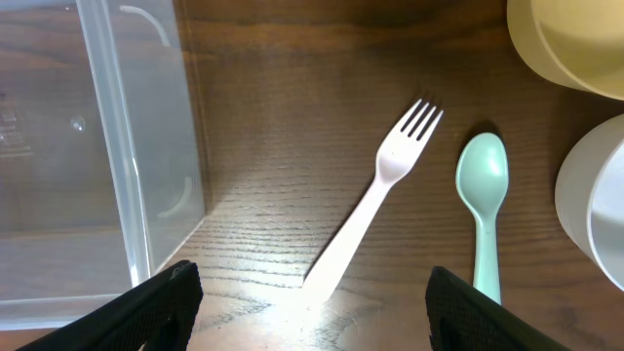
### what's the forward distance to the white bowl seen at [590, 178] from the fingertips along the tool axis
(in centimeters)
8.3 centimeters

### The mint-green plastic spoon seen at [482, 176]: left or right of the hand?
right

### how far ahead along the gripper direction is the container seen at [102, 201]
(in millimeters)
134 millimeters

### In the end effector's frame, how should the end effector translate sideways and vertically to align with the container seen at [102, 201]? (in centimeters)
15.6 centimeters to the left, 4.6 centimeters down

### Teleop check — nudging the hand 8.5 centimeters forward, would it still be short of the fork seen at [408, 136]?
yes

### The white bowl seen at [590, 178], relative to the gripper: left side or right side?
right

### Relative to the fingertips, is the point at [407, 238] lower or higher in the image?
higher

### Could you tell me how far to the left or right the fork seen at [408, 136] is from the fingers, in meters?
0.065 meters to the right

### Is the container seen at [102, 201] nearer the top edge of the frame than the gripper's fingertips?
yes

